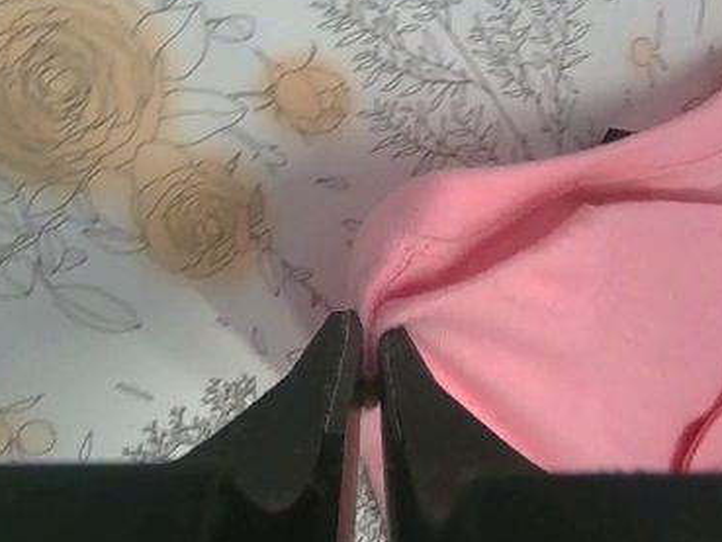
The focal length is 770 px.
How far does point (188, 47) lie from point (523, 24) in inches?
3.59

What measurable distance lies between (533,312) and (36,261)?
0.415 ft

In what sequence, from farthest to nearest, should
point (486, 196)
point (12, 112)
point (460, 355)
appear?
point (460, 355)
point (486, 196)
point (12, 112)

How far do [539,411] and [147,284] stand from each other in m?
0.120

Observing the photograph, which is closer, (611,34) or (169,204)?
(169,204)

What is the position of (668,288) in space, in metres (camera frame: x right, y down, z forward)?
(0.098, 0.006, 0.244)

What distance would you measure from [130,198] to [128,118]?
18 millimetres

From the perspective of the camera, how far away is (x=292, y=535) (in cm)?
6.4

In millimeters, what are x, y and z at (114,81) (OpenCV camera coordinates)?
(-53, -41, 164)

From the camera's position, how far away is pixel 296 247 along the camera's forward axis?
0.191 meters

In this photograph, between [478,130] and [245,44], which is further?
[478,130]

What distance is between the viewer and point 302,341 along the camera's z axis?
197 millimetres

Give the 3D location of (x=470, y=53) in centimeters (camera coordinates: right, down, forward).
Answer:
(2.9, -5.7, 20.0)

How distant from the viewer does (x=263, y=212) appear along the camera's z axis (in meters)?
0.185

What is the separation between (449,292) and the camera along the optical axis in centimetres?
18.9

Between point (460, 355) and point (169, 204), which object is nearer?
point (169, 204)

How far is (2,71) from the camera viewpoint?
6.10 inches

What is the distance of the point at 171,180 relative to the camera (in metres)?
0.174

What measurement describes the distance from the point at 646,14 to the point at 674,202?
0.187ft

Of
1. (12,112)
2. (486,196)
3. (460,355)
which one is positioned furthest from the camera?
(460,355)

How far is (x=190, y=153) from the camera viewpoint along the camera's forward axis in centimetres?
17.5

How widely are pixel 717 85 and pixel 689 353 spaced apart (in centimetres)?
9.0

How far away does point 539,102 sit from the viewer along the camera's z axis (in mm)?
213
